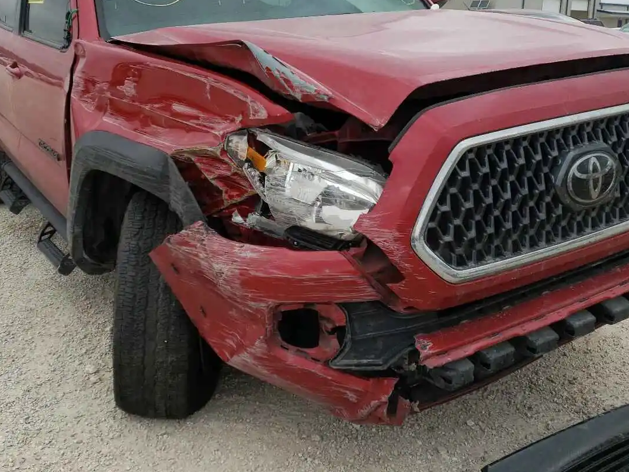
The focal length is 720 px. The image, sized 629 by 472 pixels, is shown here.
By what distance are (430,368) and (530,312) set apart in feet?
1.24

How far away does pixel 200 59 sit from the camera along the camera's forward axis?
221 centimetres

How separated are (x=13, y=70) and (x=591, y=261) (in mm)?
3101

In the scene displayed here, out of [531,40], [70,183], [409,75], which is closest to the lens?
[409,75]

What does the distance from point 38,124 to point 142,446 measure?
5.54ft

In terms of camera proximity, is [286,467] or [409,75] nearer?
[409,75]

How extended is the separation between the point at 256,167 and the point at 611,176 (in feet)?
3.30

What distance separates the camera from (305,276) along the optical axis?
1.86 meters

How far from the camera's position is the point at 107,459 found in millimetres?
2521

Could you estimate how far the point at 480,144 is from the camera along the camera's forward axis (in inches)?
72.4

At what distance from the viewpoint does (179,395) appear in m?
2.60

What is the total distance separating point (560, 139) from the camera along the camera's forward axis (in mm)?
2012

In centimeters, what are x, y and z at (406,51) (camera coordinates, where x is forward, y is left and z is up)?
(210, -27, 54)

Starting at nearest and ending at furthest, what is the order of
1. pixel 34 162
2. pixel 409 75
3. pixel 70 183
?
pixel 409 75 < pixel 70 183 < pixel 34 162

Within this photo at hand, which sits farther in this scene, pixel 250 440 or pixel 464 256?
pixel 250 440

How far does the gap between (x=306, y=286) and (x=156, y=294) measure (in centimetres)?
77

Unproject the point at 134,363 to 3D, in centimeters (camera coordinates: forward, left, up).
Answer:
(254, 63, -44)

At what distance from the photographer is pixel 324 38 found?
2308 millimetres

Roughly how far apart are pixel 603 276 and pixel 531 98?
26.4 inches

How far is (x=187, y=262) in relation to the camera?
212 centimetres

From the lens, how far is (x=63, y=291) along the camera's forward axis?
155 inches

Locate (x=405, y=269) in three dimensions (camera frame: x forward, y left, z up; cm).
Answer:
(181, -23, -8)

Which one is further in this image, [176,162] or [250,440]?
[250,440]
